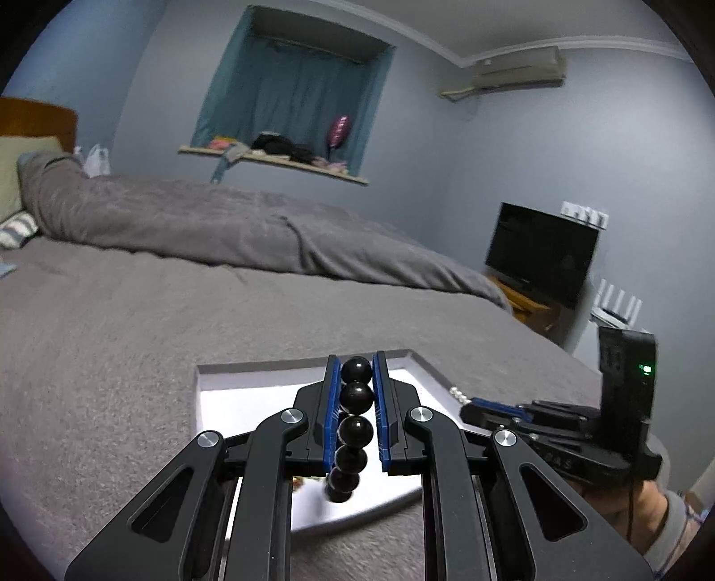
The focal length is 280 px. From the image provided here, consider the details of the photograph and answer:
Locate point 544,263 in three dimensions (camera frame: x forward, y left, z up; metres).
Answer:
(1.271, -1.033, 0.176)

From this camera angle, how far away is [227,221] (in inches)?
25.97

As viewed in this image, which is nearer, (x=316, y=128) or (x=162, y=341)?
(x=162, y=341)

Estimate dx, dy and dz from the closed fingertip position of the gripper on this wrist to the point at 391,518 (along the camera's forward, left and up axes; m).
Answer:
(0.042, -0.028, -0.151)

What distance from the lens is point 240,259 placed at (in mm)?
633

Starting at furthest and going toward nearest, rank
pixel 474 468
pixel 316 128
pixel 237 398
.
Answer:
pixel 316 128 > pixel 237 398 > pixel 474 468

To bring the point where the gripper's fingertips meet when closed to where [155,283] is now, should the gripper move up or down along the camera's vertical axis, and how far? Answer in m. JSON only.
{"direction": "up", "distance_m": 0.058}

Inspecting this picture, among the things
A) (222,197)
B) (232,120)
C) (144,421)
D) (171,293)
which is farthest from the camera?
(232,120)

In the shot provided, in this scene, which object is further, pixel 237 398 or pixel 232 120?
pixel 232 120

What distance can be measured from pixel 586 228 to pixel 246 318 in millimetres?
1519

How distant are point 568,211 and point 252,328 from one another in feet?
5.878

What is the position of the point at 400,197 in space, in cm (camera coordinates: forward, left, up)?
(242.6, -39.6, 91.1)

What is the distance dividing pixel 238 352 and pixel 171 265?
1.192 feet

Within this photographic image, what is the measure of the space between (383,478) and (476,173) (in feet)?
7.750

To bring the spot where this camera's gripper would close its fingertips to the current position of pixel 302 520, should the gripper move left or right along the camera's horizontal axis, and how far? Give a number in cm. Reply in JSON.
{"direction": "left", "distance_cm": 4.3}

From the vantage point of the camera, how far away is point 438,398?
0.338 meters

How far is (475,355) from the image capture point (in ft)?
1.611

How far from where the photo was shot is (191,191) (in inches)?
35.80

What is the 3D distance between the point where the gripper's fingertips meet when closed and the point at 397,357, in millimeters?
266

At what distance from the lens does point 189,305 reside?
0.416 meters

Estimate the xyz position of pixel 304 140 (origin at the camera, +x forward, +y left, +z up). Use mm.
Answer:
(2423, 541, 1558)

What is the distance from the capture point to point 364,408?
4.01 inches

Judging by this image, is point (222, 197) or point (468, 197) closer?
point (222, 197)

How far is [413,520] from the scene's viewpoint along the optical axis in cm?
17.1

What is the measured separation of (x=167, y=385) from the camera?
0.244 m

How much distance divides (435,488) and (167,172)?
7.768 ft

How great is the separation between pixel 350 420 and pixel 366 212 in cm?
241.5
